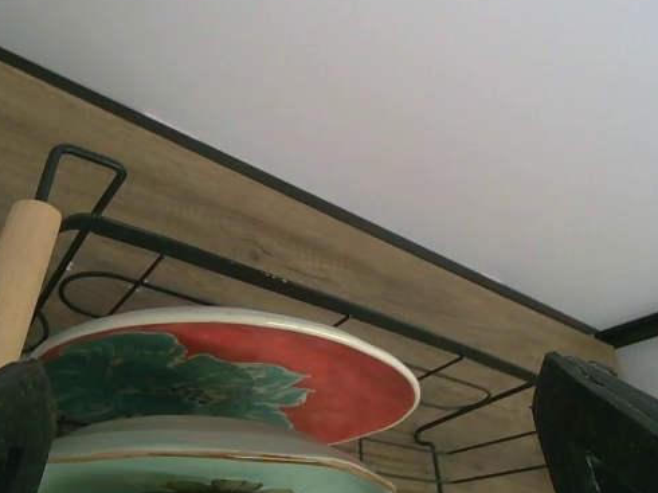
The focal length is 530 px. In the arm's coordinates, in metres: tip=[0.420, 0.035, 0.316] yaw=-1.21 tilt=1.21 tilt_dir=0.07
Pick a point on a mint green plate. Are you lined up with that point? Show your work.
Mint green plate: at (152, 466)
Spot straight below the gripper: below the image
Error right in the image ≈ 0.063 m
Error up in the image ≈ 0.032 m
Image right, in the arm's axes = (cos(yaw), sin(yaw)) = (cos(-1.21), sin(-1.21)) = (0.353, -0.936)
Image up, in the arm's axes = (-sin(yaw), cos(yaw)) = (0.936, 0.353)
Move = error right * image right + error up * image up = 0.063 * (0.353, -0.936) + 0.032 * (0.936, 0.353) = (0.052, -0.048) m
New position = tip + move = (0.420, 0.035) + (0.052, -0.048) = (0.472, -0.013) m
Length of the move = sqrt(0.052^2 + (-0.048)^2) = 0.071 m
Lined up (within 0.02 m)? 0.071 >= 0.02, so no
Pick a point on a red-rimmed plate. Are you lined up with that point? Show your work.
Red-rimmed plate: at (306, 376)
Spot straight below the gripper: below the image
Error right in the image ≈ 0.131 m
Error up in the image ≈ 0.081 m
Image right, in the arm's axes = (cos(yaw), sin(yaw)) = (cos(-1.21), sin(-1.21)) = (0.353, -0.936)
Image up, in the arm's axes = (-sin(yaw), cos(yaw)) = (0.936, 0.353)
Move = error right * image right + error up * image up = 0.131 * (0.353, -0.936) + 0.081 * (0.936, 0.353) = (0.122, -0.094) m
New position = tip + move = (0.420, 0.035) + (0.122, -0.094) = (0.542, -0.059) m
Length of the move = sqrt(0.122^2 + (-0.094)^2) = 0.154 m
Lined up (within 0.02 m)? 0.154 >= 0.02, so no
